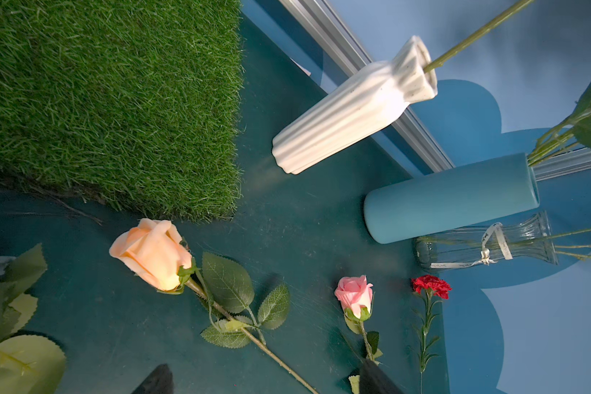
**Question:** I need to point straight at the white ribbed vase at pixel 373,97. How much left/right, how much up/down?
**Answer:** Right by 95mm; up by 87mm

**Question:** Does the end effector have to travel left to line up with the blue vase at pixel 484,190? Answer yes or no.
**Answer:** No

**Question:** What forward advance puts the fingertips level with the white ribbed vase at pixel 373,97?
**Answer:** 179mm

